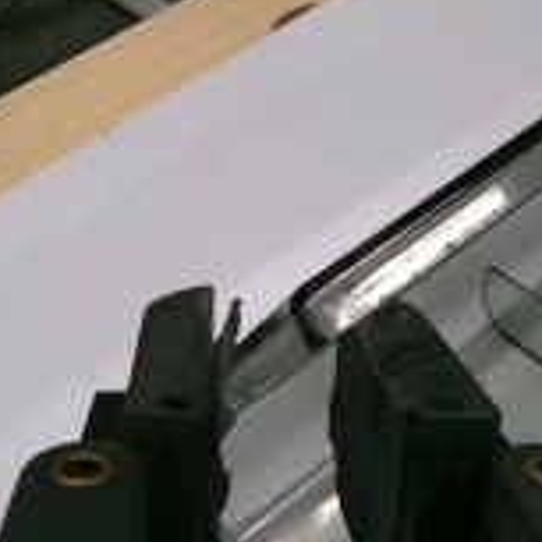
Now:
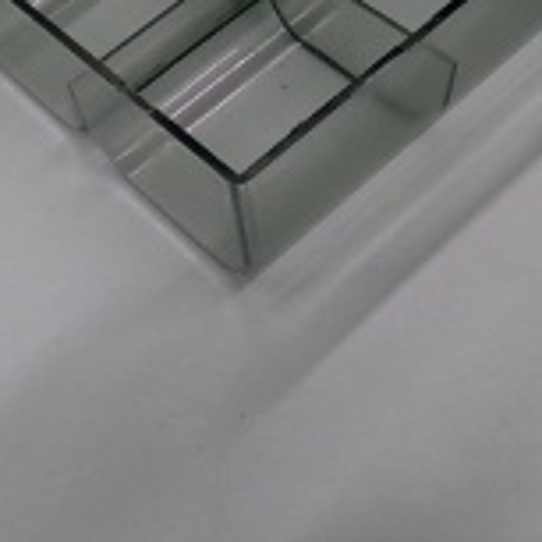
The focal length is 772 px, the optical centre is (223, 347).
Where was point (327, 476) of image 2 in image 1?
out of view
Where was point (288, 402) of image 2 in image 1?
out of view
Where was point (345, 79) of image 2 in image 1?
out of view
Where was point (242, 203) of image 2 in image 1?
out of view
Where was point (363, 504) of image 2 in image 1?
out of view
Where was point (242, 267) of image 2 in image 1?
out of view
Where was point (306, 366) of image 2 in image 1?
out of view
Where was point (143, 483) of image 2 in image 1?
out of view
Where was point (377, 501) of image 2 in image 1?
out of view
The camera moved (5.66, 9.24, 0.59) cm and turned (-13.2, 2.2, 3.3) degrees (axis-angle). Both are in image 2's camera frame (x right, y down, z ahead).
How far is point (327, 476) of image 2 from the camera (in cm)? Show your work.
Match in image 1: out of view, so can't triangulate
Depth by eye ≈ 15.8 cm
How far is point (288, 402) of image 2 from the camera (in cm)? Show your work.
Match in image 1: out of view, so can't triangulate
Depth by eye ≈ 16.6 cm
